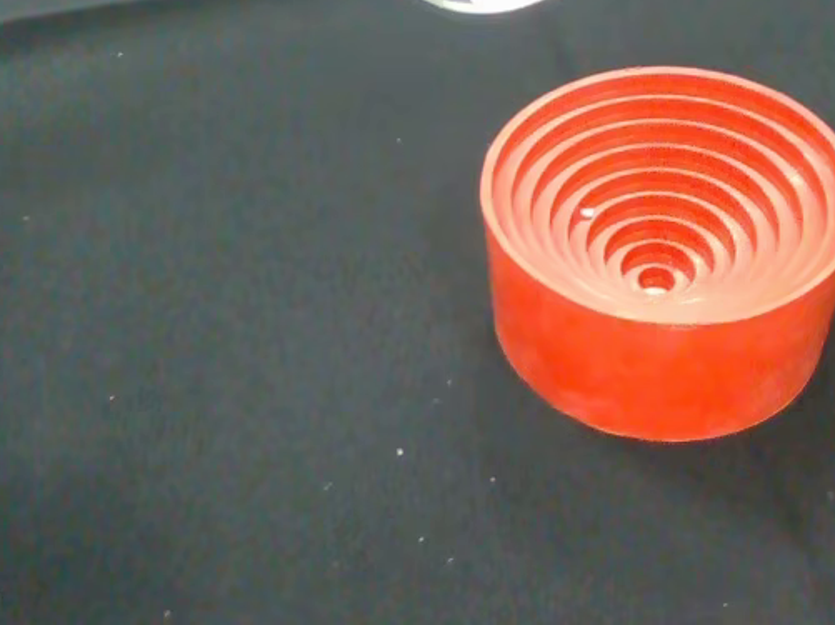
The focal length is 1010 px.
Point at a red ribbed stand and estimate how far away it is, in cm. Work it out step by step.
Position in the image: (672, 209)
Edges: (672, 69), (672, 440)
Size in pixels = 440 - 69 = 371 px
Actual size ~ 10.3 cm
Distance = focal length * actual size / size in pixels = 1010 * 10.3 / 371 = 28.0 cm
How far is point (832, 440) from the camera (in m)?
0.262
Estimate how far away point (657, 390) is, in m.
0.249
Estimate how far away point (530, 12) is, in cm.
40.0
